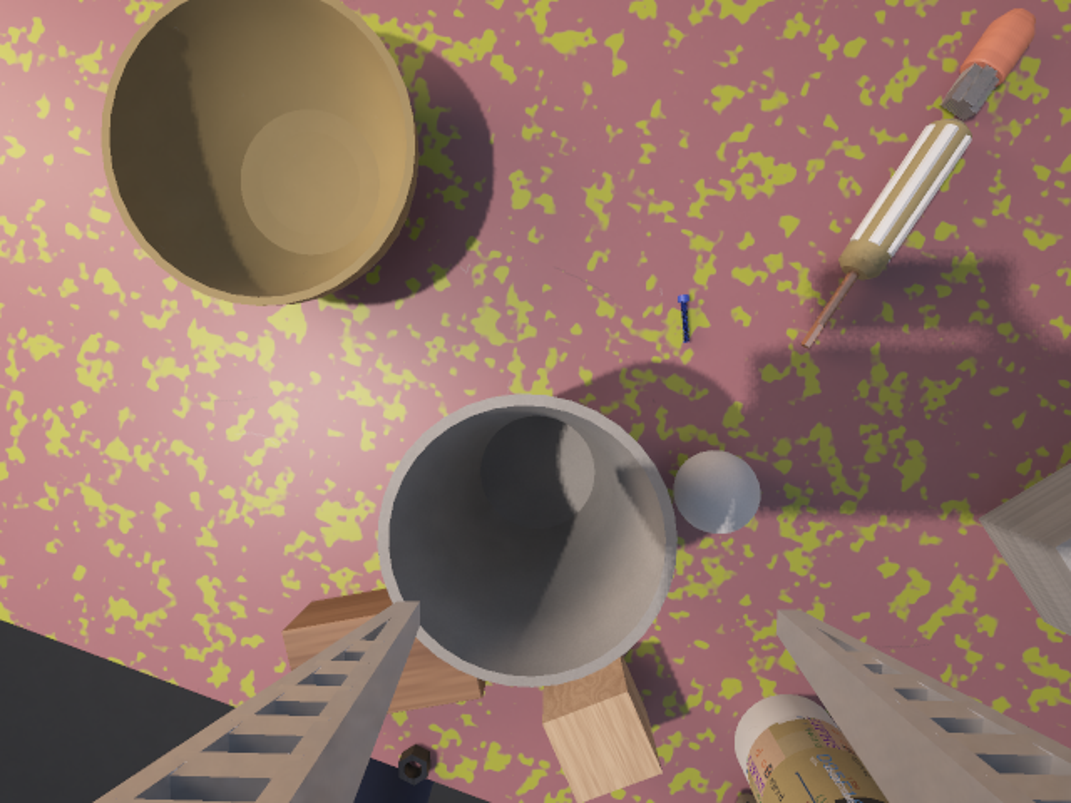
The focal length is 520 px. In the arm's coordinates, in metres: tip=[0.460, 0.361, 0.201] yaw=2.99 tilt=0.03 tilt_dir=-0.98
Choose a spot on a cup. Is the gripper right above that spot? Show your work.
Cup: at (527, 539)
Going straight down, the gripper lands at: (572, 468)
Error right in the picture ~ -0.019 m
Error up in the picture ~ -0.028 m
Picture right, in the arm's axes = (cos(yaw), sin(yaw)) = (cos(2.99), sin(2.99)) = (-0.989, 0.151)
Picture up, in the arm's axes = (-sin(yaw), cos(yaw)) = (-0.151, -0.989)
Move = error right * picture right + error up * picture up = -0.019 * (-0.989, 0.151) + (-0.028) * (-0.151, -0.989) = (0.023, 0.025) m
Target = tip + move = (0.460, 0.361) + (0.023, 0.025) = (0.483, 0.386) m
Distance to move = sqrt(0.023**2 + 0.025**2) = 0.034 m
Lined up (within 0.02 m)? 0.034 >= 0.02, so no
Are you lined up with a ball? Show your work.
Ball: at (717, 492)
Going straight down, the gripper lands at: (572, 468)
Error right in the picture ~ 0.053 m
Error up in the picture ~ -0.002 m
Picture right, in the arm's axes = (cos(yaw), sin(yaw)) = (cos(2.99), sin(2.99)) = (-0.989, 0.151)
Picture up, in the arm's axes = (-sin(yaw), cos(yaw)) = (-0.151, -0.989)
Move = error right * picture right + error up * picture up = 0.053 * (-0.989, 0.151) + (-0.002) * (-0.151, -0.989) = (-0.052, 0.010) m
Target = tip + move = (0.460, 0.361) + (-0.052, 0.010) = (0.408, 0.371) m
Distance to move = sqrt((-0.052)**2 + 0.010**2) = 0.053 m
Lined up (within 0.02 m)? 0.053 >= 0.02, so no
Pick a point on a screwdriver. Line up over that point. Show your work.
Screwdriver: at (897, 209)
Going straight down, the gripper lands at: (572, 468)
Error right in the picture ~ 0.120 m
Error up in the picture ~ 0.105 m
Picture right, in the arm's axes = (cos(yaw), sin(yaw)) = (cos(2.99), sin(2.99)) = (-0.989, 0.151)
Picture up, in the arm's axes = (-sin(yaw), cos(yaw)) = (-0.151, -0.989)
Move = error right * picture right + error up * picture up = 0.120 * (-0.989, 0.151) + 0.105 * (-0.151, -0.989) = (-0.135, -0.086) m
Target = tip + move = (0.460, 0.361) + (-0.135, -0.086) = (0.325, 0.275) m
Distance to move = sqrt((-0.135)**2 + (-0.086)**2) = 0.160 m
Lined up to begin with (within 0.02 m)? 0.160 >= 0.02, so no
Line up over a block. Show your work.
Block: at (599, 731)
Going straight down, the gripper lands at: (572, 468)
Error right in the picture ~ 0.011 m
Error up in the picture ~ -0.096 m
Picture right, in the arm's axes = (cos(yaw), sin(yaw)) = (cos(2.99), sin(2.99)) = (-0.989, 0.151)
Picture up, in the arm's axes = (-sin(yaw), cos(yaw)) = (-0.151, -0.989)
Move = error right * picture right + error up * picture up = 0.011 * (-0.989, 0.151) + (-0.096) * (-0.151, -0.989) = (0.004, 0.097) m
Target = tip + move = (0.460, 0.361) + (0.004, 0.097) = (0.464, 0.458) m
Distance to move = sqrt(0.004**2 + 0.097**2) = 0.097 m
Lined up to begin with (within 0.02 m)? 0.097 >= 0.02, so no
